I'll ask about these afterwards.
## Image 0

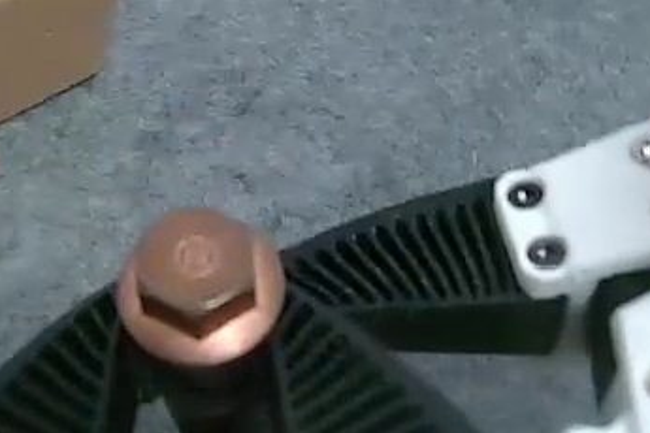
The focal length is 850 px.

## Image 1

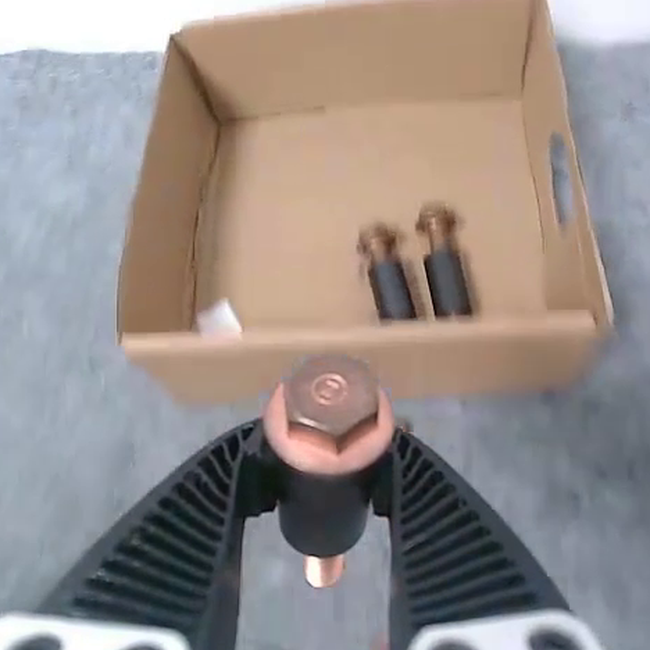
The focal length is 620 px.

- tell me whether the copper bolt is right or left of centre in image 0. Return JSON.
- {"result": "left"}
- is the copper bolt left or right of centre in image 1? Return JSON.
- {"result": "right"}
